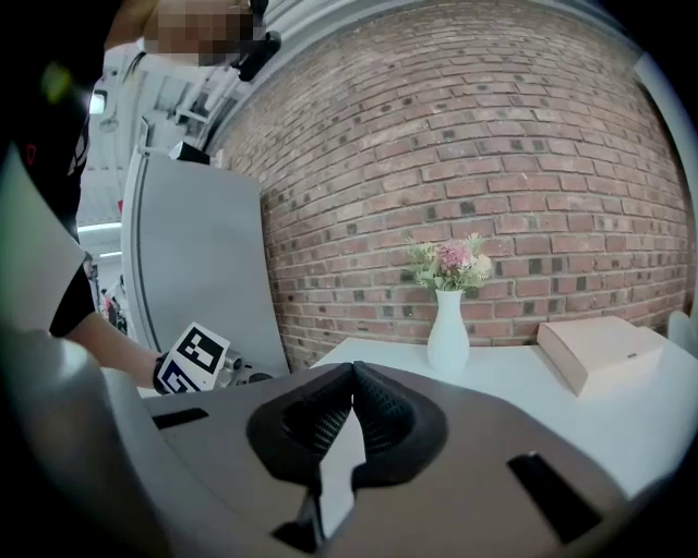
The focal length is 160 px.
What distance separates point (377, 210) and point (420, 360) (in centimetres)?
48.2

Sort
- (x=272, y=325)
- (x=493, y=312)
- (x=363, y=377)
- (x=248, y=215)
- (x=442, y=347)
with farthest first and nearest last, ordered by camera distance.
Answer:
1. (x=272, y=325)
2. (x=248, y=215)
3. (x=493, y=312)
4. (x=442, y=347)
5. (x=363, y=377)

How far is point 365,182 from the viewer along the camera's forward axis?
20.30 inches

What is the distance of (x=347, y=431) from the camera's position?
0.24 m

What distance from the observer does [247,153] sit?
0.83 meters

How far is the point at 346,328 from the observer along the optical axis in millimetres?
647

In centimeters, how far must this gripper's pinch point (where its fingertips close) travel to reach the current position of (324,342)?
66.7

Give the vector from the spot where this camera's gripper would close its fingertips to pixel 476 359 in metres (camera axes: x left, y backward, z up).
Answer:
(-0.350, -0.260, -0.168)

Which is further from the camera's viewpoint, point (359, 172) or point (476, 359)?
point (359, 172)

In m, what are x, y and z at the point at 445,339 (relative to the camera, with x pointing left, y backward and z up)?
(-0.219, -0.343, -0.140)

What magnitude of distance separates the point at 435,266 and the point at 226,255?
72.7 cm

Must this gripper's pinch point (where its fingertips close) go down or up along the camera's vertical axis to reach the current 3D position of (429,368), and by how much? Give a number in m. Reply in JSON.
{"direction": "down", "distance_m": 0.185}

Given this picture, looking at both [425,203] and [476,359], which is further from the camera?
[425,203]

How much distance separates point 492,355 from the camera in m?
0.35

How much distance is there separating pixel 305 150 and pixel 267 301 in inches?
28.31

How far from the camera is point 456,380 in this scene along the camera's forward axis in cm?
31.3

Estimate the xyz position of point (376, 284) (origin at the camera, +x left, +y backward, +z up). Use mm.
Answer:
(-84, -558, -18)

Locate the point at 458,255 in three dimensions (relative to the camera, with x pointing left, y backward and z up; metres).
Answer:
(-0.208, -0.288, 0.048)

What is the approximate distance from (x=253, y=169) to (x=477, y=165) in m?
1.12

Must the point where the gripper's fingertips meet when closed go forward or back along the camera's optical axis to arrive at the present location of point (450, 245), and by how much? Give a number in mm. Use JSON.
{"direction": "forward", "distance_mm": 196}

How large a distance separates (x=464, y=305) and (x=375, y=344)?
322mm

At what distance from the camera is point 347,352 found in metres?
0.54

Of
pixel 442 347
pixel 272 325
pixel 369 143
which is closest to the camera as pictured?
pixel 442 347

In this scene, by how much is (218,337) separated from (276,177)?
0.83 m

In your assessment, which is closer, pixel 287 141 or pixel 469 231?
pixel 469 231

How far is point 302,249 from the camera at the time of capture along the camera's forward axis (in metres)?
0.69

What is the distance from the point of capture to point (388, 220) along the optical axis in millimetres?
505
